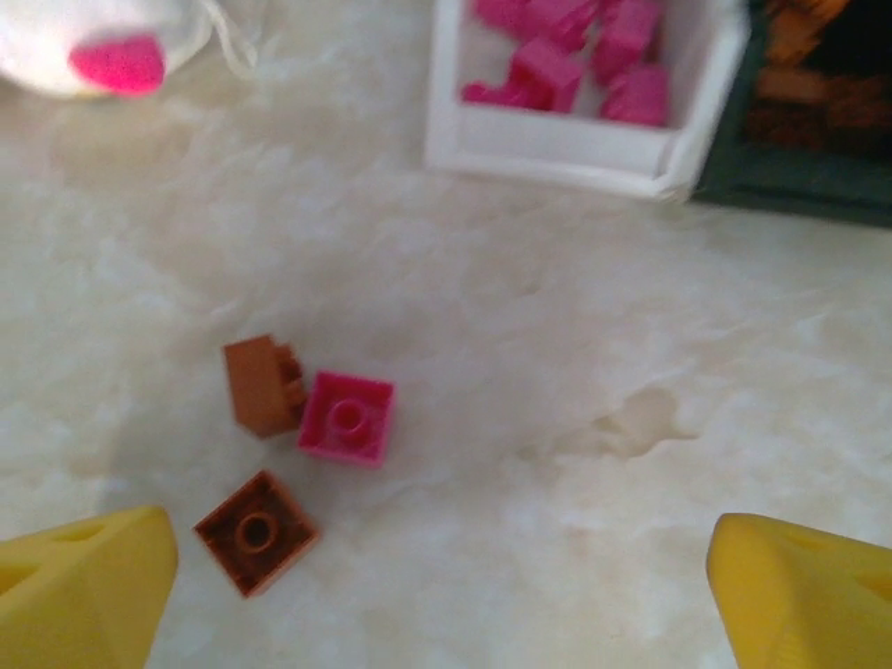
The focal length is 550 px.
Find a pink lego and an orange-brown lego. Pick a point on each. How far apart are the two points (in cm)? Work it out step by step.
Pink lego: pixel (639, 91), depth ≈ 25.9 cm
Orange-brown lego: pixel (258, 533), depth ≈ 20.0 cm
Offset across the image ≈ 24.9 cm
Depth offset = 25.9 - 20.0 = 5.9 cm
Straight-line distance = √(offset across the image² + depth offset²) = √(24.9² + 5.9²) = 25.6 cm
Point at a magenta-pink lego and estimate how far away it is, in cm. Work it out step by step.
Location: (349, 411)
Edges: (305, 410), (389, 426)
Apparent span = √((389 - 305)² + (426 - 410)²) = 86 px
Actual span ≈ 3.2 cm
Depth = focal length × actual span / apparent span = 550 × 3.2 / 86 = 20.5 cm
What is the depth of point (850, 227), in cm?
27.5
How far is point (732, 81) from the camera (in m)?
0.220
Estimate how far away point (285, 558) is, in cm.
19.3
